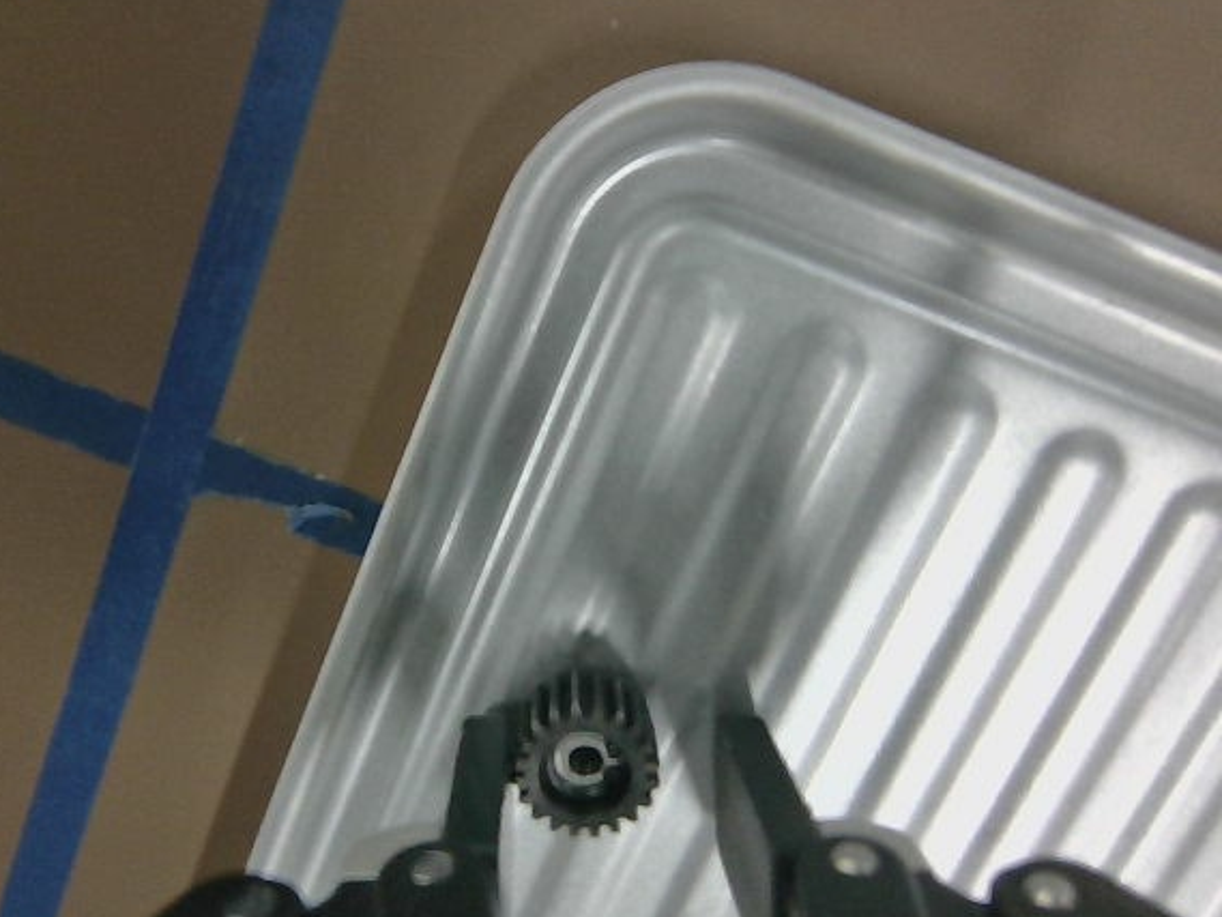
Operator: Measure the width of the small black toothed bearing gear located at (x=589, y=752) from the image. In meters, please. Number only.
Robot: 0.019
